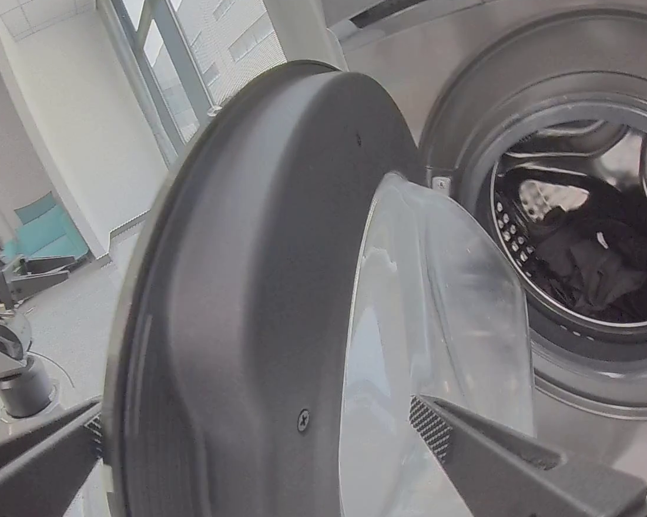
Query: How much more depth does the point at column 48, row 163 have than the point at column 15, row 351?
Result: About 1.59 m.
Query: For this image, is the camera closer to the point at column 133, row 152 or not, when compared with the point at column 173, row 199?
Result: No.
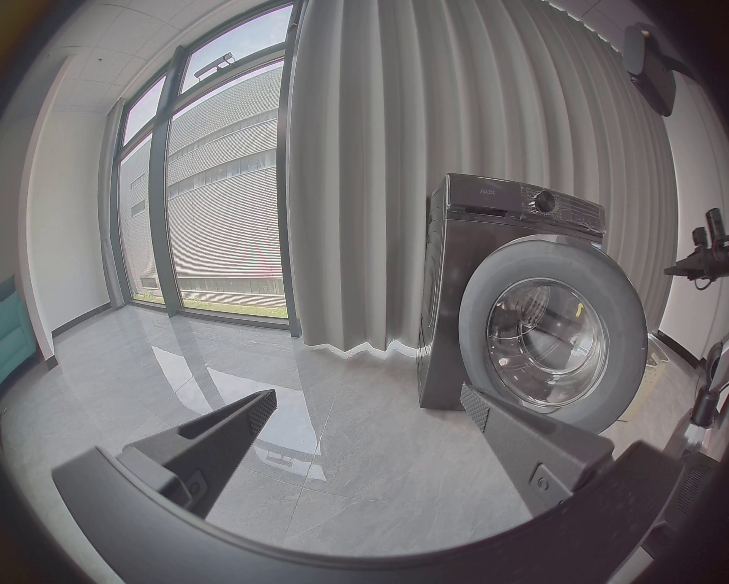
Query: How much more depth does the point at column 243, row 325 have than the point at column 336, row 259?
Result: About 0.45 m.
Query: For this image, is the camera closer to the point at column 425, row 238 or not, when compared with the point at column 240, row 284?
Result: Yes.
